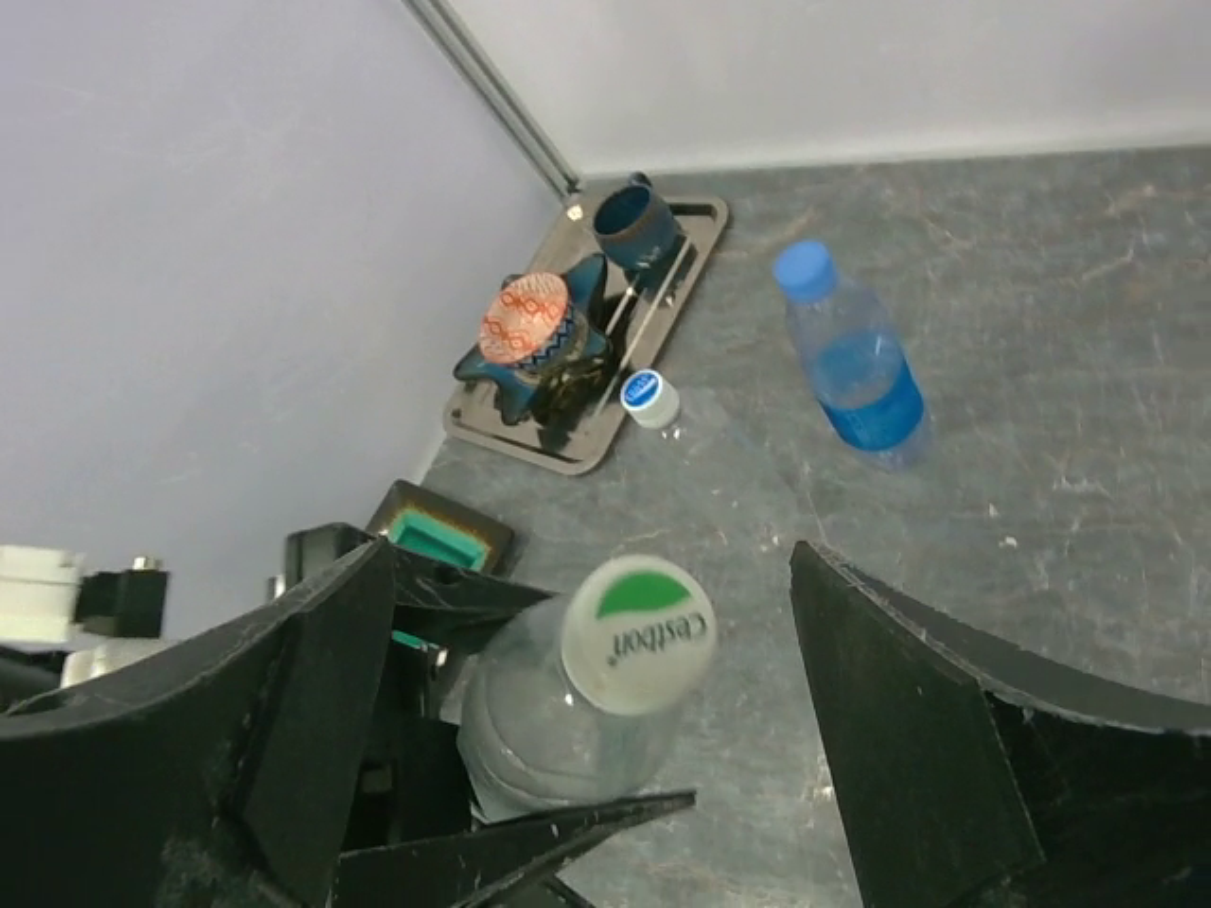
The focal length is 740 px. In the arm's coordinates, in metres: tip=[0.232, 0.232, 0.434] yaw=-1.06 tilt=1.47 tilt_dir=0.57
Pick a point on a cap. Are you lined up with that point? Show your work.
Cap: pixel (640, 632)
Spot straight below the gripper: (638, 591)
Gap right in the image ≈ 0.000 m
Gap up in the image ≈ -0.009 m
Image right, in the arm's axes = (cos(yaw), sin(yaw)) = (cos(-1.06), sin(-1.06)) = (0.489, -0.872)
Image up, in the arm's axes = (-sin(yaw), cos(yaw)) = (0.872, 0.489)
Move = gap right × image right + gap up × image up = 0.000 × (0.489, -0.872) + (-0.009) × (0.872, 0.489) = (-0.008, -0.004) m
Goal = tip + move = (0.232, 0.232) + (-0.008, -0.004) = (0.224, 0.228) m
Length of the move = √((-0.008)² + (-0.004)²) = 0.009 m
Lined up (within 0.02 m)? 0.009 < 0.02, so yes
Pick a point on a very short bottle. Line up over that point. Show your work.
Very short bottle: pixel (608, 736)
Spot straight below the gripper: (638, 591)
Gap right in the image ≈ -0.030 m
Gap up in the image ≈ -0.020 m
Image right, in the arm's axes = (cos(yaw), sin(yaw)) = (cos(-1.06), sin(-1.06)) = (0.489, -0.872)
Image up, in the arm's axes = (-sin(yaw), cos(yaw)) = (0.872, 0.489)
Move = gap right × image right + gap up × image up = -0.030 × (0.489, -0.872) + (-0.020) × (0.872, 0.489) = (-0.032, 0.016) m
Goal = tip + move = (0.232, 0.232) + (-0.032, 0.016) = (0.200, 0.248) m
Length of the move = √((-0.032)² + 0.016²) = 0.036 m
Already lined up (within 0.02 m)? 0.036 ≥ 0.02, so no
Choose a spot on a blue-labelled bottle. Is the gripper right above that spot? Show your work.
Blue-labelled bottle: pixel (842, 331)
Spot straight below the gripper: (638, 591)
Gap right in the image ≈ 0.026 m
Gap up in the image ≈ 0.243 m
Image right, in the arm's axes = (cos(yaw), sin(yaw)) = (cos(-1.06), sin(-1.06)) = (0.489, -0.872)
Image up, in the arm's axes = (-sin(yaw), cos(yaw)) = (0.872, 0.489)
Move = gap right × image right + gap up × image up = 0.026 × (0.489, -0.872) + 0.243 × (0.872, 0.489) = (0.225, 0.096) m
Goal = tip + move = (0.232, 0.232) + (0.225, 0.096) = (0.457, 0.328) m
Length of the move = √(0.225² + 0.096²) = 0.245 m
Lined up (within 0.02 m)? 0.245 ≥ 0.02, so no
